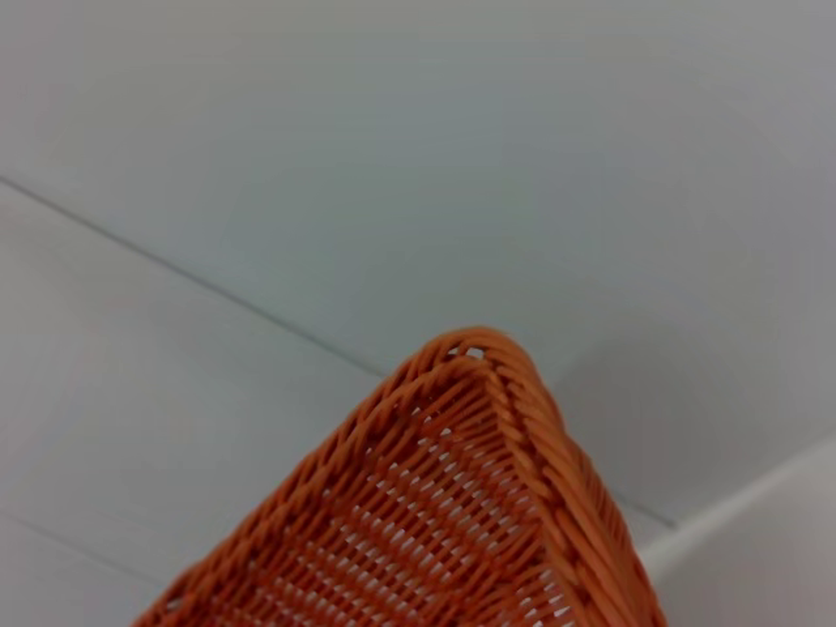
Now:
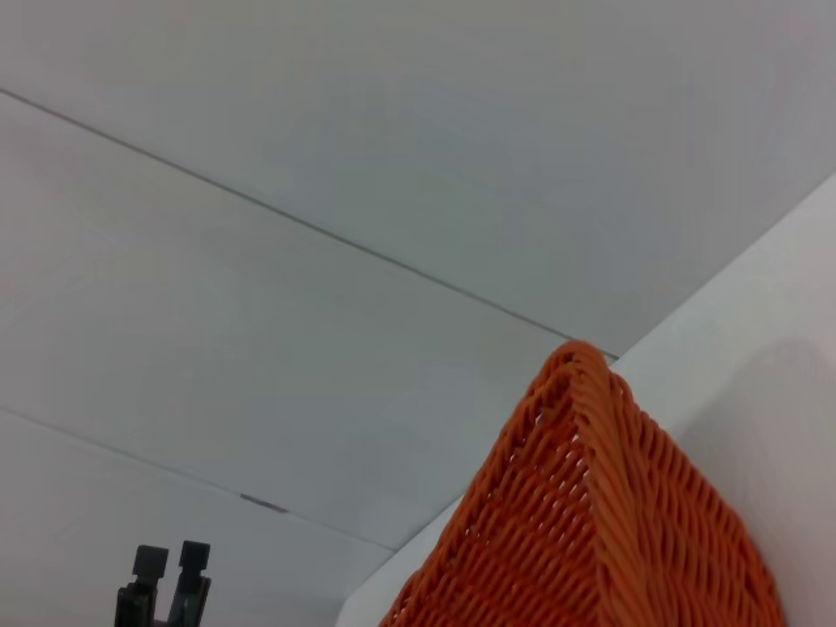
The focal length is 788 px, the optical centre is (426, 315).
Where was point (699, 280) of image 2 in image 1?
[776, 439]
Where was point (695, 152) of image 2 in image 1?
[791, 302]
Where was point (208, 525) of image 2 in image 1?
out of view
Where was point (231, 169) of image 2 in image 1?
[249, 270]
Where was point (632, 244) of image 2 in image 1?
[702, 394]
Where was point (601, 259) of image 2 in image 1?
[663, 405]
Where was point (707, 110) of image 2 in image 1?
[812, 258]
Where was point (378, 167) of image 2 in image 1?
[415, 284]
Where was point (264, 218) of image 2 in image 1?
[280, 325]
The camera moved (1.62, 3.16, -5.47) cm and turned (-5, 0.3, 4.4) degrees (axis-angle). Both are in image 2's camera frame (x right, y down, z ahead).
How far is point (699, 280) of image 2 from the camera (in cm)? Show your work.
Same point in image 1: (776, 439)
Lens distortion: small
Corrected for the turn = (776, 439) rotated by (5, -0.3, -4.4) degrees = (774, 343)
Shift in x = 774 − 699 = 75 px
Pixels from centre = 774 − 426 = 348 px
Depth = (focal length × move right − pixels from centre × move ahead) ÷ shift = (788 × 1.62 − 348 × (-5.47)) ÷ 75 = (1276.56 − (-1903.56)) ÷ 75 = 3180.12 ÷ 75 = 42.4 cm
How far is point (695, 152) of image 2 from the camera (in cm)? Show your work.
Same point in image 1: (791, 302)
Lens distortion: small
Corrected for the turn = (791, 302) rotated by (5, -0.3, -4.4) degrees = (784, 205)
Shift in x = 784 − 695 = 89 px
Pixels from centre = 784 − 426 = 358 px
Depth = (focal length × move right − pixels from centre × move ahead) ÷ shift = (788 × 1.62 − 358 × (-5.47)) ÷ 89 = (1276.56 − (-1958.26)) ÷ 89 = 3234.82 ÷ 89 = 36.3 cm
